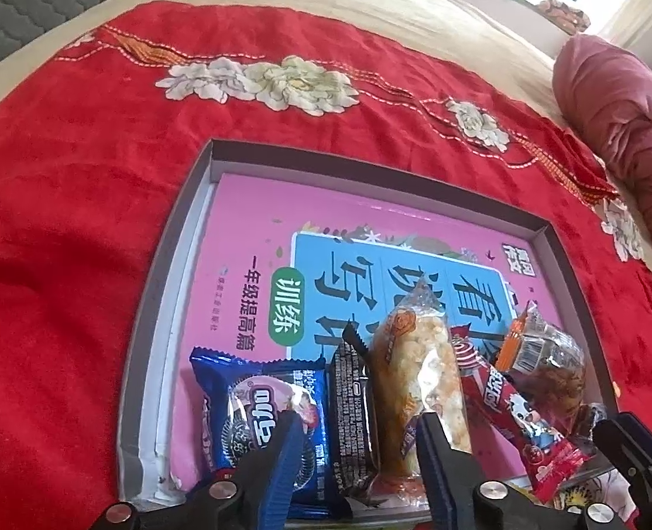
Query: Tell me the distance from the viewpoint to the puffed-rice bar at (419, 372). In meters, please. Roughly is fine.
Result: 0.14 m.
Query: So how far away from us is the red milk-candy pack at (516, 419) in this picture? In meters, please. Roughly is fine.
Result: 0.15 m.
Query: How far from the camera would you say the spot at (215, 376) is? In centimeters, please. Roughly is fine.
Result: 15 cm.
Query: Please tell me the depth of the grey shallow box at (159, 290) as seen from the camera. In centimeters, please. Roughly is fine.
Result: 17 cm.
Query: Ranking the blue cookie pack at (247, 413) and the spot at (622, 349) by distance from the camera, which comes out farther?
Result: The spot at (622, 349).
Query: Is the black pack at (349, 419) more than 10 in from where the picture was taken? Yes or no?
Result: No.
